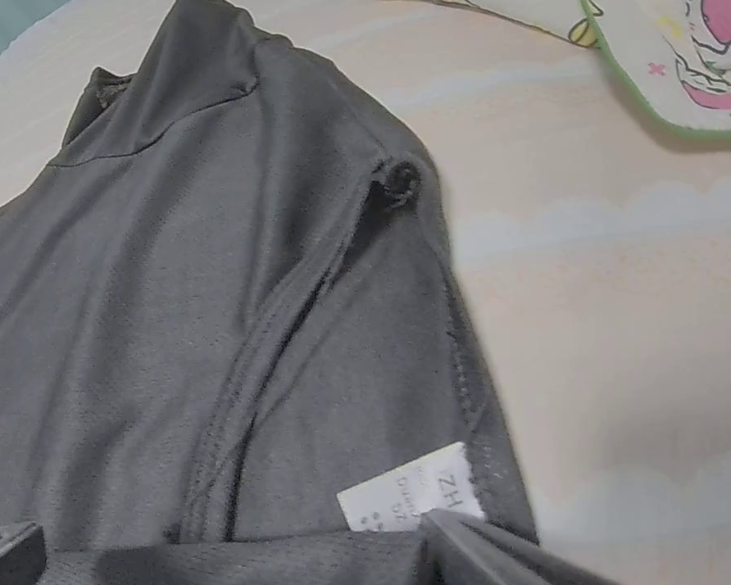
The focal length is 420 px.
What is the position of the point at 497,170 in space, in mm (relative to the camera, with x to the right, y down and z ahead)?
(45, -40, 144)

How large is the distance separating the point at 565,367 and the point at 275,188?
10.4 cm

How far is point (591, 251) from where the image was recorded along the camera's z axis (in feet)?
0.401

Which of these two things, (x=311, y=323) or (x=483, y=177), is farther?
(x=483, y=177)

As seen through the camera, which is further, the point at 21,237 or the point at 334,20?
the point at 334,20

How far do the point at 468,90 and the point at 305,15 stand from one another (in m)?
0.152

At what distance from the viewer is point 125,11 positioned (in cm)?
48.0

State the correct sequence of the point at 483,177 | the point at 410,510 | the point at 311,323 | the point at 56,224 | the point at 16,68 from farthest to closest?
1. the point at 16,68
2. the point at 56,224
3. the point at 483,177
4. the point at 311,323
5. the point at 410,510

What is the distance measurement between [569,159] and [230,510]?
0.148m

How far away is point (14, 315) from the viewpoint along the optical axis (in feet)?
0.526

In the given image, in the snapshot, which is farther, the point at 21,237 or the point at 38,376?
the point at 21,237

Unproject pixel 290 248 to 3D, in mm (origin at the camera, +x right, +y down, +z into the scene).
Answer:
(-23, -14, 134)

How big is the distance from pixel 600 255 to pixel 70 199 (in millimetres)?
244

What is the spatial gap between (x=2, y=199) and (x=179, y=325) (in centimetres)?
26.7

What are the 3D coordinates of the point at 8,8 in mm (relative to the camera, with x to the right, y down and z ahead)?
(-1291, -1189, 1096)

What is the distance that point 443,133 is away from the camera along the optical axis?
6.29 inches

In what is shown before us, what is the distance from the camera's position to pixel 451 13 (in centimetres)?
20.9

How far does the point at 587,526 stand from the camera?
0.087 meters

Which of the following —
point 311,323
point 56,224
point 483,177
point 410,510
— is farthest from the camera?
point 56,224

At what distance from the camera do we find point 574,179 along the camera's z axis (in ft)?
0.446

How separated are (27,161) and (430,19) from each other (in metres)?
0.322

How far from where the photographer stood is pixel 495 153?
0.149 meters

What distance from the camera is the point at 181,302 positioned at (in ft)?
0.450
